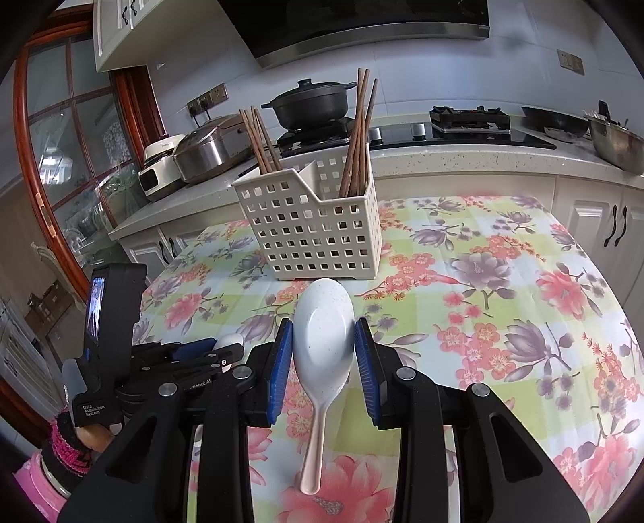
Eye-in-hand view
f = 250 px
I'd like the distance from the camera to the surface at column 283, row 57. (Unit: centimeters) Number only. 68.8
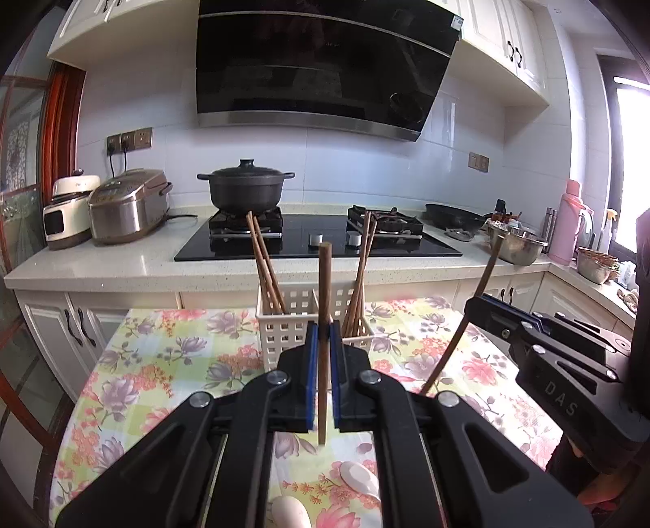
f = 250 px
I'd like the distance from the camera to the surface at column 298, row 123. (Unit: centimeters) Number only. 82.3
